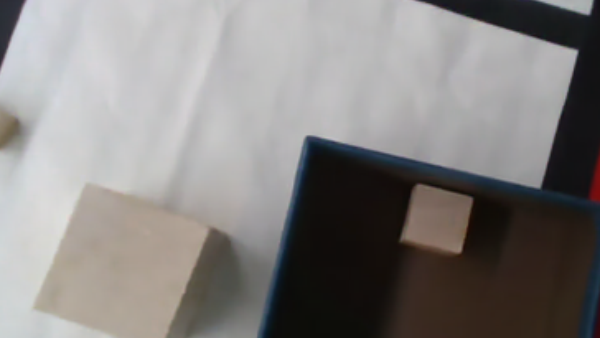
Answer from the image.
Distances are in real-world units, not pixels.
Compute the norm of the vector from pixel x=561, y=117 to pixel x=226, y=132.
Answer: ~0.184 m
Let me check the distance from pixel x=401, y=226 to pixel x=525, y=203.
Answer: roughly 0.066 m
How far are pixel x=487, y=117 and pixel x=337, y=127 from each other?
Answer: They're about 0.083 m apart.
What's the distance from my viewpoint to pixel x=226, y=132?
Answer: 0.407 m.
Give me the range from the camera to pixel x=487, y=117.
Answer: It's 0.404 m away.
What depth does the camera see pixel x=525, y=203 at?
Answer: That's 0.374 m.
